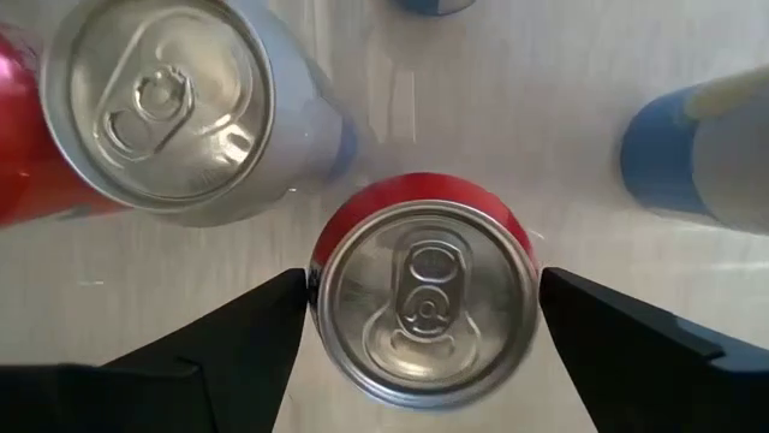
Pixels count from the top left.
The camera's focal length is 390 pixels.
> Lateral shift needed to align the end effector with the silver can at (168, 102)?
left: 6.4 cm
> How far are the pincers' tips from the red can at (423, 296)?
1.4 cm
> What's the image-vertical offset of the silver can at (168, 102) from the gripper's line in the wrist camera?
up: 4.9 cm
